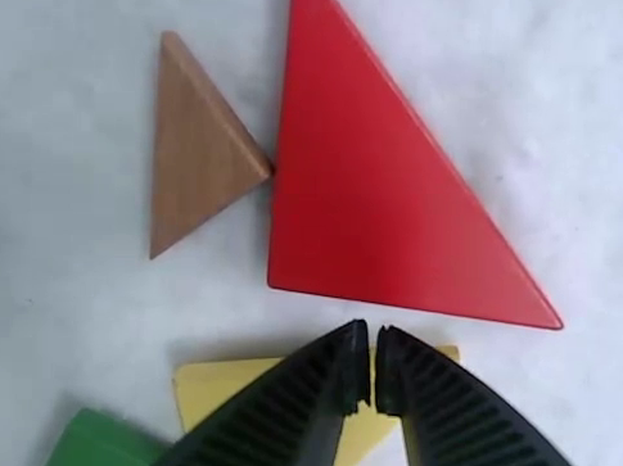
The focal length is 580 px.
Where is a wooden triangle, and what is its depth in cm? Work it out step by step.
Location: (195, 154)
Edge pixels: (154, 144), (262, 149)
Apparent size = √((262 − 154)² + (149 − 144)²) = 108 px
Actual size ≈ 2.1 cm
Distance = focal length × actual size ÷ apparent size = 580 × 2.1 ÷ 108 = 11.3 cm
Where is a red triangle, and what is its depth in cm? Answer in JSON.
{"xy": [370, 204], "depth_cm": 11.9}
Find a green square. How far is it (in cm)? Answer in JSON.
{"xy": [80, 462], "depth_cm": 14.0}
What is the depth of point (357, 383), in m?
0.116
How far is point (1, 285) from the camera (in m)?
0.136
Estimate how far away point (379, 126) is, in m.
0.113
